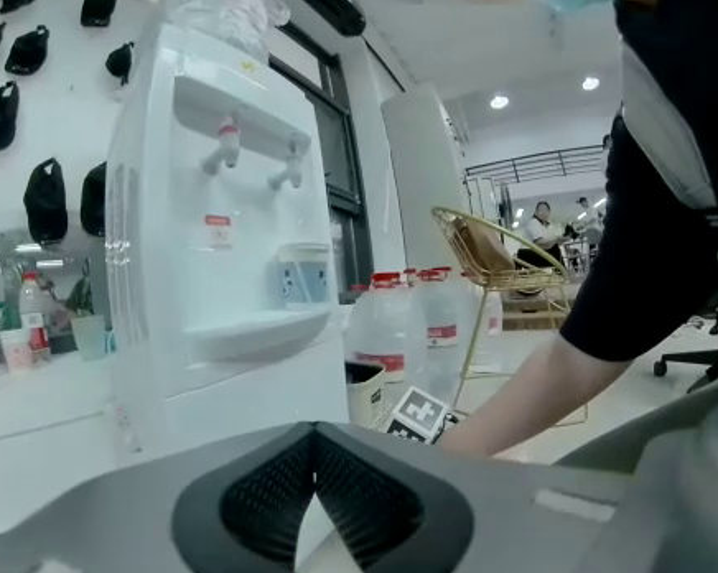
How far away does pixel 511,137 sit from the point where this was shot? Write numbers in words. Four thousand two hundred fifty-three millimetres.
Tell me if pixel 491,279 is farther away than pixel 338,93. Nope.
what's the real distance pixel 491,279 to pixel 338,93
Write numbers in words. Two thousand nineteen millimetres.
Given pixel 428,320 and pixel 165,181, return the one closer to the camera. Pixel 165,181.
